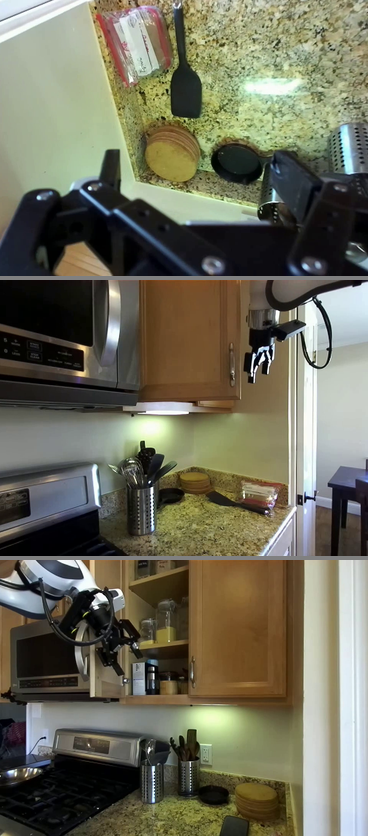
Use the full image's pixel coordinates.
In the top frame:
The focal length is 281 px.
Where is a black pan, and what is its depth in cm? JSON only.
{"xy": [237, 163], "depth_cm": 91.4}
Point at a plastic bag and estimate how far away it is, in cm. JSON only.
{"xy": [140, 46], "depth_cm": 72.0}
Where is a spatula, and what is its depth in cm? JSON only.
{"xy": [186, 92], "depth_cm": 83.2}
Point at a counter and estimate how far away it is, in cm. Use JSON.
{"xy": [242, 57], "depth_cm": 70.9}
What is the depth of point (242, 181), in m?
0.921
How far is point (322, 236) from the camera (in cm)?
8.2
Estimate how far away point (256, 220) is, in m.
0.832
